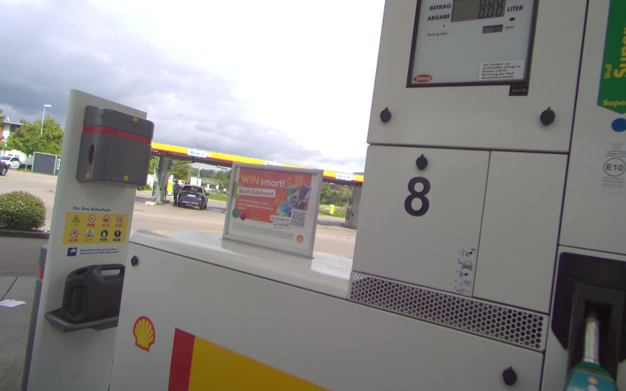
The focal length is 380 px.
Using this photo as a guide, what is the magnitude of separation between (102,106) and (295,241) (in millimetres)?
13930

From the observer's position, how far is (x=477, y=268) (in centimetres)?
1538

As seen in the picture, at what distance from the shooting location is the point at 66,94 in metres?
1.90

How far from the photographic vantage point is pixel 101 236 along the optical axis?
10.4 metres

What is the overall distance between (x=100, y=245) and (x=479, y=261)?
52.5ft

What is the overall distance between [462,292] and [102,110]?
857 centimetres

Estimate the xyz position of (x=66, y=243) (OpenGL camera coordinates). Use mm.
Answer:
(-5071, -970, -7815)

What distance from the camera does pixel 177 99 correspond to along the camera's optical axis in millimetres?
2139

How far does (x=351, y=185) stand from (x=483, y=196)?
1071 cm

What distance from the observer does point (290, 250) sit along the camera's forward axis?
13.2 metres

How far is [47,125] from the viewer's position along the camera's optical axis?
4951 centimetres

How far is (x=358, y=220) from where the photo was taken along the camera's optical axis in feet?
93.2

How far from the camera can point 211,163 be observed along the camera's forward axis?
97.6ft

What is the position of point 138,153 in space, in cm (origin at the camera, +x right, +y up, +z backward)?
(-94, 22, -205)

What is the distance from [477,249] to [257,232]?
15.5 metres

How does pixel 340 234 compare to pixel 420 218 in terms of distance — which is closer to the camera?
pixel 340 234

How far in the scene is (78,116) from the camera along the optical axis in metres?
1.97

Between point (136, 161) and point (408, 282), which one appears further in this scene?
point (408, 282)

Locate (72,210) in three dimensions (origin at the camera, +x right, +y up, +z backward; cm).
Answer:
(-984, -58, -1556)

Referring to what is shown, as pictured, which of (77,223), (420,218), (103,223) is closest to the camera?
(77,223)

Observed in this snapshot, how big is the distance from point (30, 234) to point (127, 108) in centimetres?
760

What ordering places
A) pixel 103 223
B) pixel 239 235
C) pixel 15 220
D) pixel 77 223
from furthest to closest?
pixel 239 235
pixel 103 223
pixel 77 223
pixel 15 220

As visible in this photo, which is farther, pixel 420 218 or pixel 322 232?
pixel 420 218
